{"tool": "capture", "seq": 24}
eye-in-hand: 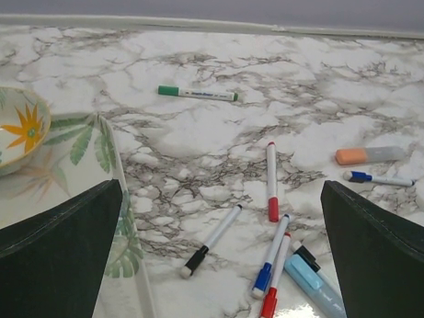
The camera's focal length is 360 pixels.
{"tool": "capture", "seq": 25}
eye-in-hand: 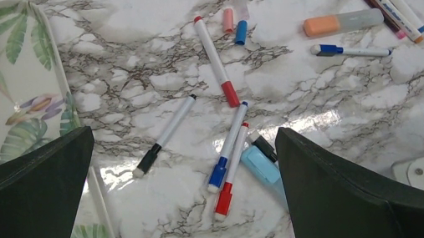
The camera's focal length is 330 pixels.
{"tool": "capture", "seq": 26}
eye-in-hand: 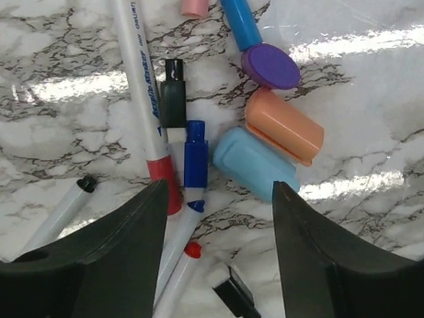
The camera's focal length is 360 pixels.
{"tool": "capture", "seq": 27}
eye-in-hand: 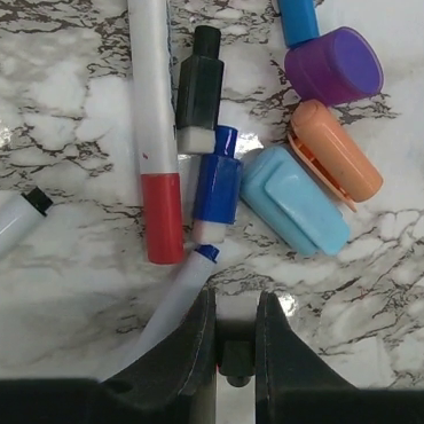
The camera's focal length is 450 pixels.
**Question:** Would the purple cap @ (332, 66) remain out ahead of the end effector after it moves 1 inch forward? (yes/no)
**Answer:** Yes.

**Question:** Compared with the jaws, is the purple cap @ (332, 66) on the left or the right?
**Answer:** Right, judging by the image.

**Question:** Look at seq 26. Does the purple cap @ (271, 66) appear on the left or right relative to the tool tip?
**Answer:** Going by the photo, right.

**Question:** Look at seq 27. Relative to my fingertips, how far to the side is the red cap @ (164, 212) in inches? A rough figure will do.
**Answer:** About 1 inch to the left.

